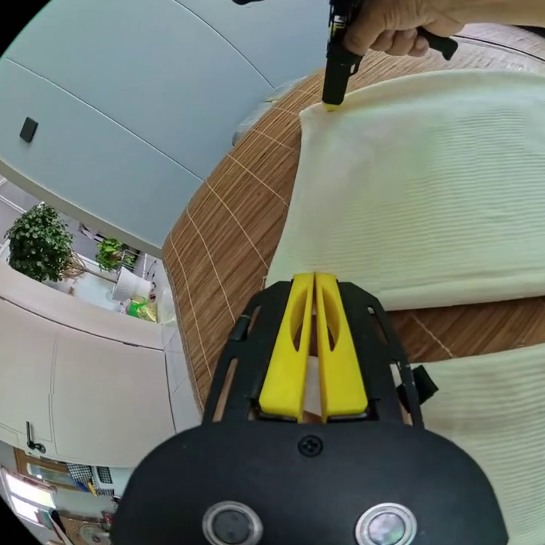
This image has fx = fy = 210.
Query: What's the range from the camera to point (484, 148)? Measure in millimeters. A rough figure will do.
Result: 98 millimetres
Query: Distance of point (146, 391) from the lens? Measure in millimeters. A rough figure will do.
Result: 1267 millimetres
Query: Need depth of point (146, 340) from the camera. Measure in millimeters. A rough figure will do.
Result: 1609 millimetres
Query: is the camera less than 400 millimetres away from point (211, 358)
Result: yes
